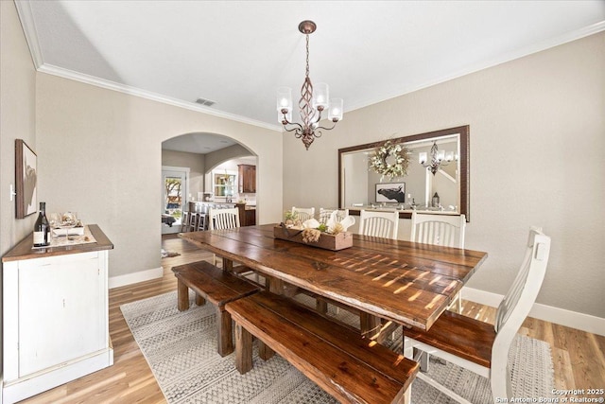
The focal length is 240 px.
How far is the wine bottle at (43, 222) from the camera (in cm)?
170.7
